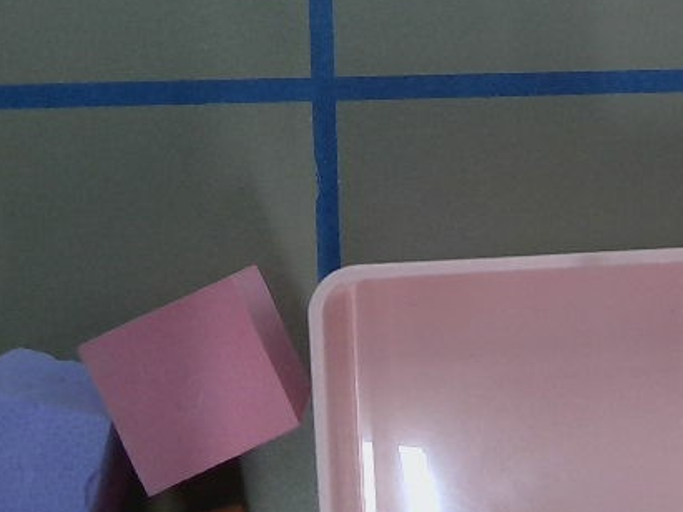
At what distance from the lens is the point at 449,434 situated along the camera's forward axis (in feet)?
1.127

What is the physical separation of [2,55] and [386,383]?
216mm

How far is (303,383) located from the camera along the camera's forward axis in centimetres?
32.5

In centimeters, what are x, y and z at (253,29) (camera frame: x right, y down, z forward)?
(-3.8, -9.8, 33.4)

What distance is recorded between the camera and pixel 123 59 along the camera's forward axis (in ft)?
1.104

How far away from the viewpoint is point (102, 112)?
33.9 centimetres

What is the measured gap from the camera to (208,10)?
334mm

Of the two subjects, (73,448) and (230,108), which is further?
(230,108)

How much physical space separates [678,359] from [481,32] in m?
0.173

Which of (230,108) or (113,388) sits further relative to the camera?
(230,108)

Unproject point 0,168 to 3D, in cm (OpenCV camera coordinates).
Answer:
(-14.4, -3.7, 34.2)

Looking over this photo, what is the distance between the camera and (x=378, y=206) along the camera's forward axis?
33.9 cm

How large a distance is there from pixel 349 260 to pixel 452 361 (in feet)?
0.212

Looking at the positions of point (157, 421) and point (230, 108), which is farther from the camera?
point (230, 108)

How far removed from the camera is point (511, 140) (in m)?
0.335

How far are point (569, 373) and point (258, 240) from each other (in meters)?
0.151

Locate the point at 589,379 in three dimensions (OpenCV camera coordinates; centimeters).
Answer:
(11.2, 5.6, 33.9)

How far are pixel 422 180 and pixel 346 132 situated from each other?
1.56 inches

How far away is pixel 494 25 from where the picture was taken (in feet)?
1.086

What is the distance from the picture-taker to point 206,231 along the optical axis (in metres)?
0.342

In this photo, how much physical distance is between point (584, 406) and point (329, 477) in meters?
0.145
